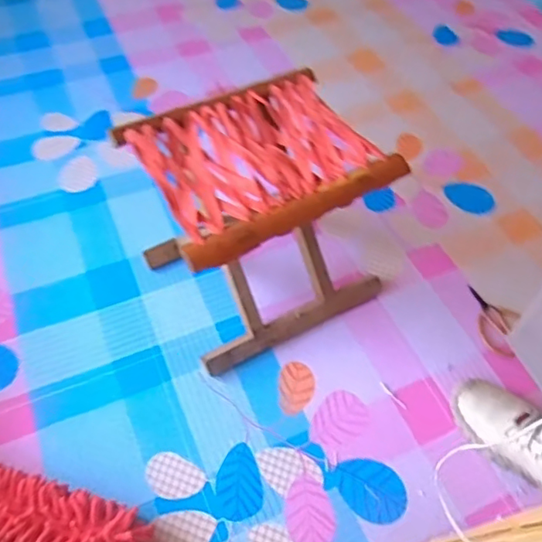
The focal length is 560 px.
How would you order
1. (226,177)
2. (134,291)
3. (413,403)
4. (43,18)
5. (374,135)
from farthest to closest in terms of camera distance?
(43,18)
(374,135)
(134,291)
(413,403)
(226,177)

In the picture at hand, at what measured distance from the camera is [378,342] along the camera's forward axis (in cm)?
78.7

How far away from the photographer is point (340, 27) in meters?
1.225

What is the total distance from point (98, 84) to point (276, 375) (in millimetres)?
694

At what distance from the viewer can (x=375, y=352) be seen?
77.7 cm

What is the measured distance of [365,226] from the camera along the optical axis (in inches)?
35.91

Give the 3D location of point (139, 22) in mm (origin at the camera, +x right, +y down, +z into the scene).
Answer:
(-286, -542, 1217)

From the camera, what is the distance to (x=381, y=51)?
1.180 metres

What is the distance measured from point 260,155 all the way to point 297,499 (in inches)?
15.99

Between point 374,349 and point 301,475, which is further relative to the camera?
point 374,349

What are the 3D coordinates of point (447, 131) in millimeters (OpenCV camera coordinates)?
(327, -258, 1033)

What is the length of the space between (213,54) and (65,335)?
699 mm

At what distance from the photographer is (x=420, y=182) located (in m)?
0.964

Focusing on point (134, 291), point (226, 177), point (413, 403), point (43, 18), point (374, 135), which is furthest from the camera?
point (43, 18)

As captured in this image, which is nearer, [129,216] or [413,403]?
[413,403]

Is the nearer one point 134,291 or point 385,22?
point 134,291

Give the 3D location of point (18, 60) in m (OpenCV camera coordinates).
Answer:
(-0.504, -0.421, 1.122)

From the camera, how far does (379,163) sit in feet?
2.129

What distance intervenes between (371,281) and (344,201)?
0.229m

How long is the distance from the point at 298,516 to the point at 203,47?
0.951 metres

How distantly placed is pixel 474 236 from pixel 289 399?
41.3 centimetres

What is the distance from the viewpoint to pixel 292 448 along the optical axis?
0.705 m

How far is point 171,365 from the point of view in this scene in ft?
2.498
